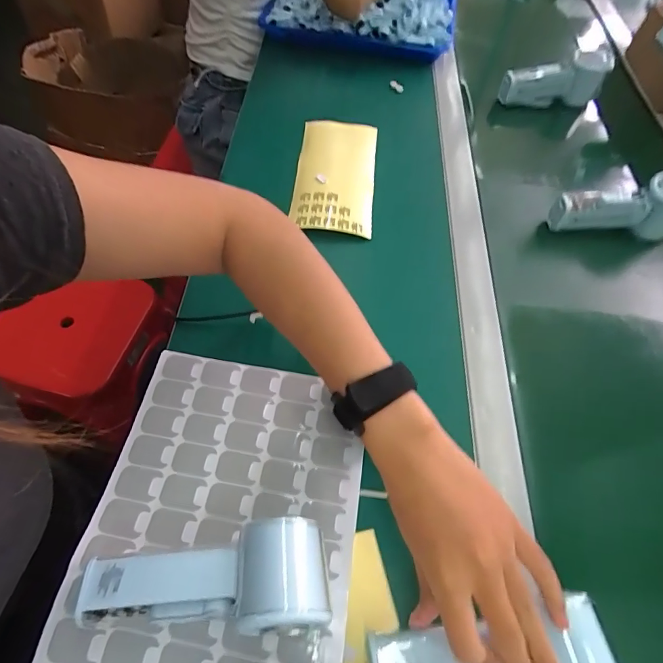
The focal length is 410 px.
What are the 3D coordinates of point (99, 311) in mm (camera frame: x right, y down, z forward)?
(-445, -37, 751)

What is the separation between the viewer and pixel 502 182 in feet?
1.934

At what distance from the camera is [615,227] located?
535 millimetres

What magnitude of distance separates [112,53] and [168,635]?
1.545 metres

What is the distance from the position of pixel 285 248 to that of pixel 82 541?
0.262 meters

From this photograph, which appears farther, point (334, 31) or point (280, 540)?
point (334, 31)

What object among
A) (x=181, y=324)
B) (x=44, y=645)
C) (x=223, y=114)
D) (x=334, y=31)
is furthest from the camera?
(x=223, y=114)

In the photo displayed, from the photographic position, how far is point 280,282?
0.300 m

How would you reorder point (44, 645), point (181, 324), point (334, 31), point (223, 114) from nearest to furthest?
point (44, 645), point (181, 324), point (334, 31), point (223, 114)

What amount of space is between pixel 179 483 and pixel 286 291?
0.176 meters

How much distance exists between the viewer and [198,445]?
330mm

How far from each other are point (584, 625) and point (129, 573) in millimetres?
291

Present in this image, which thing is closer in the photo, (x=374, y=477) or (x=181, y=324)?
(x=374, y=477)

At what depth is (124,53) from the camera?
122.1 centimetres

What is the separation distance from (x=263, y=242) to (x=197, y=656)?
28.3 cm

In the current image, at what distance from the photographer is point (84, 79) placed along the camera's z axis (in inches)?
49.95

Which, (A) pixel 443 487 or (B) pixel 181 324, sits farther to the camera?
(B) pixel 181 324

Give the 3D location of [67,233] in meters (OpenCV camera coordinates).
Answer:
(-0.150, -0.055, 0.223)

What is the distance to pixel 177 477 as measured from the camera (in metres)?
0.314

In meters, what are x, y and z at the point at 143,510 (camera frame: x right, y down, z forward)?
(-0.145, 0.139, 0.296)

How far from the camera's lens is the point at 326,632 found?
0.263m

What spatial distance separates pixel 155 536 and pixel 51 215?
0.752 ft

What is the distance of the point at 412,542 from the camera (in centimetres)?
25.8
